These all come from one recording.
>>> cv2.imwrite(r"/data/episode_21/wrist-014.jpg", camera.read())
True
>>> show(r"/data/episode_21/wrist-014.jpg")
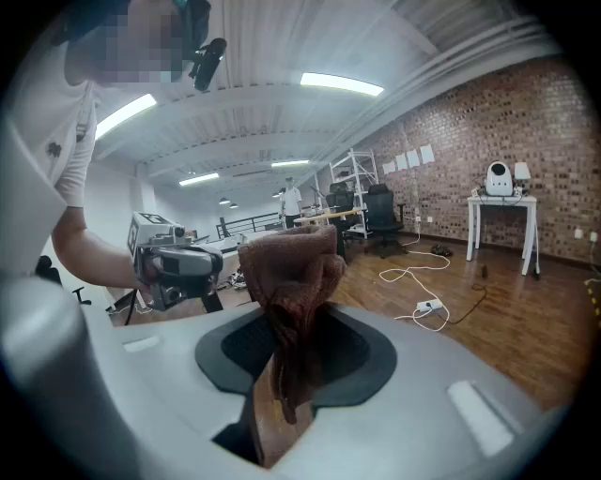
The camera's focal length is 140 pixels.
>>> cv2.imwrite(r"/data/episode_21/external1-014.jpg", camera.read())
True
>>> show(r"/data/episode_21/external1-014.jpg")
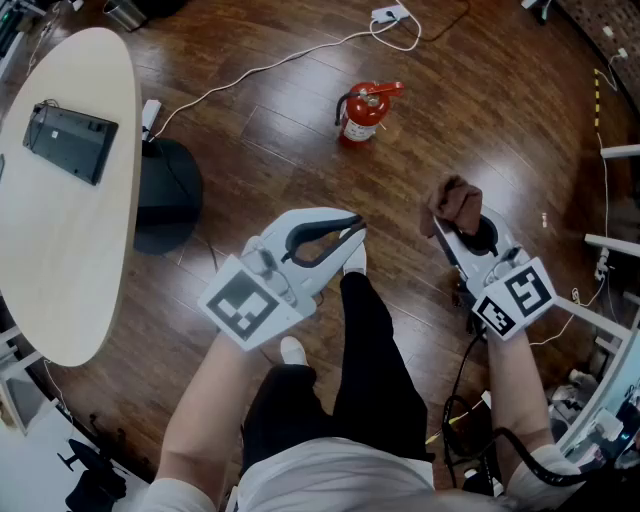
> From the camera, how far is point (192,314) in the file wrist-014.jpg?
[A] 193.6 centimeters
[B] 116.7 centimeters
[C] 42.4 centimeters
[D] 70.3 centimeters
B
